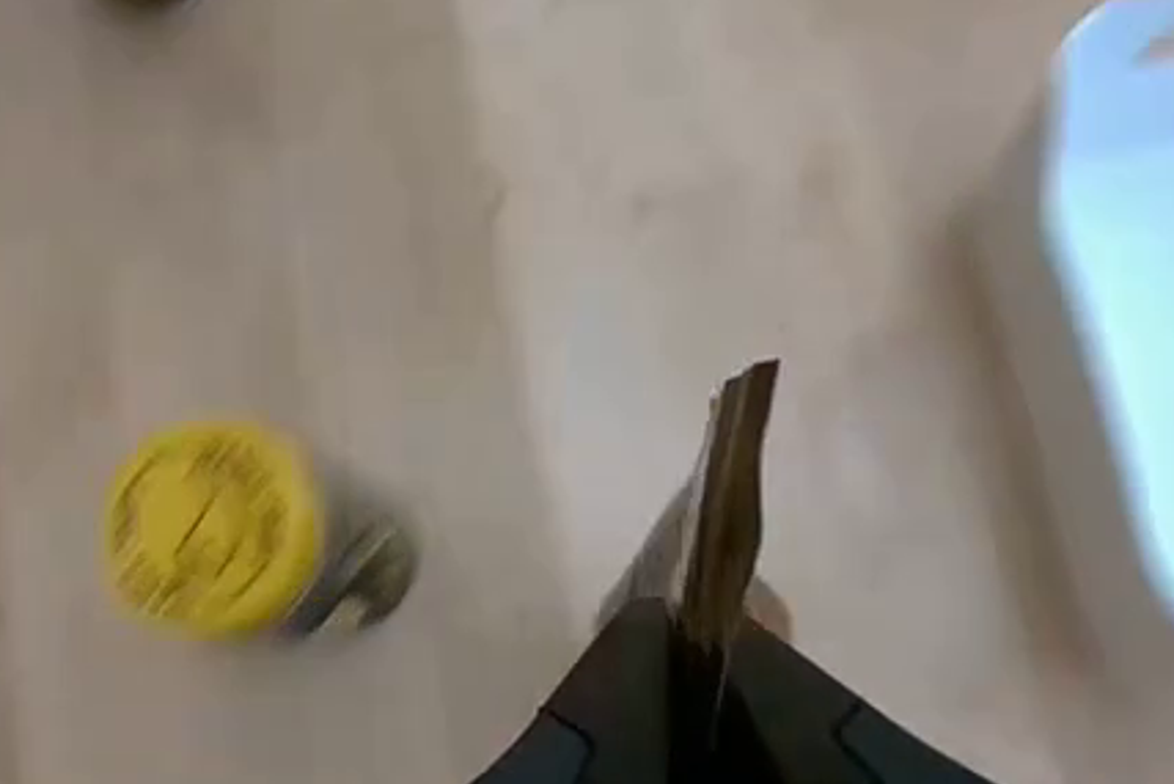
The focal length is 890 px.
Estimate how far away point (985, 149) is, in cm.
31.5
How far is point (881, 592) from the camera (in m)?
0.289
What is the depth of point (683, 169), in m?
0.316
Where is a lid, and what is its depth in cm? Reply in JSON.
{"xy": [213, 502], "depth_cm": 18.9}
